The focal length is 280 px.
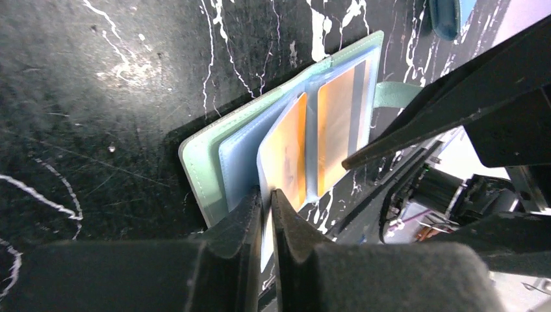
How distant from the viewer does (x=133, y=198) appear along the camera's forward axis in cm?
10.7

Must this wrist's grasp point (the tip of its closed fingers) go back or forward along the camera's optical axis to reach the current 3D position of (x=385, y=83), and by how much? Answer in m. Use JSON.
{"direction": "forward", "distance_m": 0.075}

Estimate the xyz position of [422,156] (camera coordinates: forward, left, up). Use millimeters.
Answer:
(449, -245, 4)

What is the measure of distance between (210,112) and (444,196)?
410mm

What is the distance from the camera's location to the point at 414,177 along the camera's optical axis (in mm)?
429

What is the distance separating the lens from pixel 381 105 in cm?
23.6

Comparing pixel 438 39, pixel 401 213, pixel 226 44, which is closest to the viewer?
pixel 226 44

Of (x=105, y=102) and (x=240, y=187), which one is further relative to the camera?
(x=240, y=187)

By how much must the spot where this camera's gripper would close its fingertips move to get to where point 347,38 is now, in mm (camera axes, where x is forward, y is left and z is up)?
(18, -49, 90)

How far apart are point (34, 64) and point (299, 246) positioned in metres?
0.083

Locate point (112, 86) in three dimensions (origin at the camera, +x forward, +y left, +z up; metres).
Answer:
(0.086, 0.049, 0.023)

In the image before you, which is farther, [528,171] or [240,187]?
[528,171]

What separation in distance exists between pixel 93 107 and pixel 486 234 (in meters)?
0.178

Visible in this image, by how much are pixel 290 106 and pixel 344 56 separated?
0.057m

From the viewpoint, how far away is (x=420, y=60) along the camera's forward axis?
26.8cm

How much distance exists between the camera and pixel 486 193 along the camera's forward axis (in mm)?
373

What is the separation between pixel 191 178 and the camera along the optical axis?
0.382 ft

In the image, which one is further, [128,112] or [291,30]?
[291,30]

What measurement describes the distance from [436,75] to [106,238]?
36.4 centimetres

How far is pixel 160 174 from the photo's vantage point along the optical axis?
0.366ft

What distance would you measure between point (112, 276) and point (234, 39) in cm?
10.1

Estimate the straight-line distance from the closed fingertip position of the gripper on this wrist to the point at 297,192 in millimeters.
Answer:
36

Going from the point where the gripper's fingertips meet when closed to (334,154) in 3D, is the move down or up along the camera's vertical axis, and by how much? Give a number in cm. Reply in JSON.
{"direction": "up", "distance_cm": 2.1}

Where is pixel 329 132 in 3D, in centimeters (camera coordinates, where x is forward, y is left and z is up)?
(17.7, -3.7, 1.7)

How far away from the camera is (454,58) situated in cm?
35.7

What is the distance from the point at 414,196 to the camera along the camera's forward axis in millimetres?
438

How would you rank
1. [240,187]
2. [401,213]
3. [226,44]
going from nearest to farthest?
[226,44] → [240,187] → [401,213]
